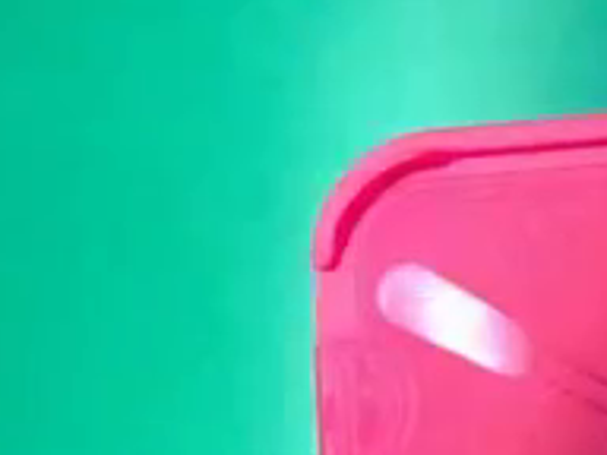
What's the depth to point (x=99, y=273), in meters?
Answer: Approximately 0.266 meters.
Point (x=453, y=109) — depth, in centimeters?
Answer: Around 24.7 centimeters.
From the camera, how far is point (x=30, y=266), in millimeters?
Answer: The depth is 271 millimeters.
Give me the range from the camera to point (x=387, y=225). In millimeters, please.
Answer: It's about 81 millimeters away.
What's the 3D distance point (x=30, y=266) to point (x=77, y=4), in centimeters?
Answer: roughly 6.7 centimeters
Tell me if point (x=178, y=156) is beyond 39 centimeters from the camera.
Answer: No
